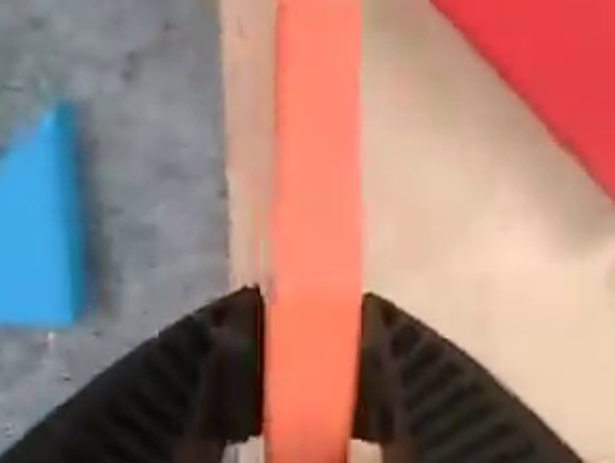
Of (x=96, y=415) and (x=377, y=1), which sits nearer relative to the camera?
(x=96, y=415)

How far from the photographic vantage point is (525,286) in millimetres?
150

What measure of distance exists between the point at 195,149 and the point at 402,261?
0.117 ft

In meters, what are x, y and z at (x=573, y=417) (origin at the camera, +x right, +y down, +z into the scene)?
(0.044, 0.031, 0.163)

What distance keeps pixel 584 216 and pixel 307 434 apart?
2.37 inches

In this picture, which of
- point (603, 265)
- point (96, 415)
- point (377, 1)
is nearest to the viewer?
point (96, 415)

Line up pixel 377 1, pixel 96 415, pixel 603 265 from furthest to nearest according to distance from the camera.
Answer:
1. pixel 603 265
2. pixel 377 1
3. pixel 96 415

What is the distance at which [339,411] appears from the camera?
0.107 meters

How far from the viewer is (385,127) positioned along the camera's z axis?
5.34 inches

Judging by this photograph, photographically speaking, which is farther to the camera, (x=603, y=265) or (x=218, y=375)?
(x=603, y=265)

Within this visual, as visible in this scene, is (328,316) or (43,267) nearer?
(328,316)

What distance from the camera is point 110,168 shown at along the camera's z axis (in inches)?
5.64

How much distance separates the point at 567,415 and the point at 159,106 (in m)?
0.084

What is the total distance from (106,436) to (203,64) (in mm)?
57

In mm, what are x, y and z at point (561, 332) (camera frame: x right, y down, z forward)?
(40, 16, 154)

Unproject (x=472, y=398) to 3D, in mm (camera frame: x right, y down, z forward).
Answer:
(18, 18, 106)

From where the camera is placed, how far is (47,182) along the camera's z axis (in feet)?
0.440

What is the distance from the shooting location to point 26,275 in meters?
0.141

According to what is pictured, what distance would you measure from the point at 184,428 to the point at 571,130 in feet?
0.210

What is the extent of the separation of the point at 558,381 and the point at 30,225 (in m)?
0.087

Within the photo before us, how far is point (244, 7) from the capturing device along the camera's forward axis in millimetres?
119

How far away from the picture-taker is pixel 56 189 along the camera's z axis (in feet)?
0.442

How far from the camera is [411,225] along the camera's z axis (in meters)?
0.144
